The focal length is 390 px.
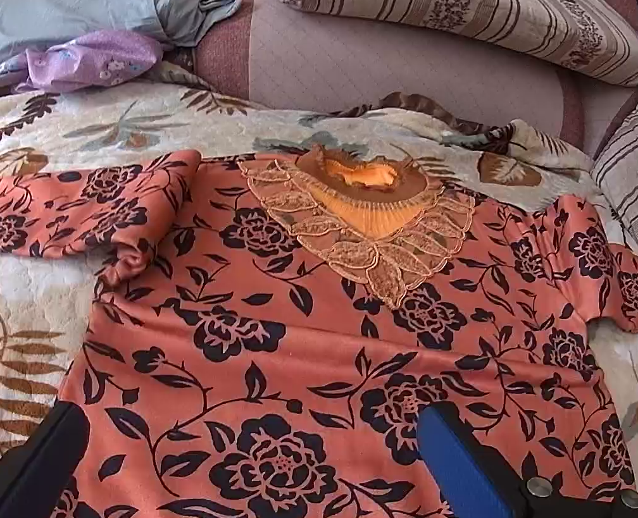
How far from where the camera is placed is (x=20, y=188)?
0.347 metres

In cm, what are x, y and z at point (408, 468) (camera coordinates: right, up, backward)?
(6.3, -13.2, -22.0)

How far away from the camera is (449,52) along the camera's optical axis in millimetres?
590

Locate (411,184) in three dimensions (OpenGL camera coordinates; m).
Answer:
(0.114, 0.091, -0.462)

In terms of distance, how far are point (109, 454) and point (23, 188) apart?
1.099ft

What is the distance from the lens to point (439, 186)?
0.470m

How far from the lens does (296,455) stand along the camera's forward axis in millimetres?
218

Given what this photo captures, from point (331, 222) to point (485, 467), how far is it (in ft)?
1.072

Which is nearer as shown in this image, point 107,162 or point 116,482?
point 116,482

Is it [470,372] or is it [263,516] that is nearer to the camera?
[263,516]

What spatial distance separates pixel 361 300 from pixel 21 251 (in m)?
0.318

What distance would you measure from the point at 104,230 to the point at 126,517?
21.4 cm

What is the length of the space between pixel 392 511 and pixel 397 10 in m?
0.626

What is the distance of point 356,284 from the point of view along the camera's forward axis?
1.122 feet

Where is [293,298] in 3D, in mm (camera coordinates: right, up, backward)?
(-20, -32, -315)

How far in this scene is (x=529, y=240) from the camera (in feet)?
1.409

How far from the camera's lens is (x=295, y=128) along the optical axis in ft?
1.758

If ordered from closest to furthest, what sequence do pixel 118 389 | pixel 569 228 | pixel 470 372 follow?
1. pixel 118 389
2. pixel 470 372
3. pixel 569 228

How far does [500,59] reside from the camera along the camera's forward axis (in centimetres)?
59.9

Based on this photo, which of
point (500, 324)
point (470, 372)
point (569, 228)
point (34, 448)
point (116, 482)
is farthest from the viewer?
point (569, 228)

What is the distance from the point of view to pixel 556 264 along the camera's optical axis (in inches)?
15.72

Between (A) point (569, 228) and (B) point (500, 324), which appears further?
(A) point (569, 228)

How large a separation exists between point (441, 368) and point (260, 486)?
0.153 meters
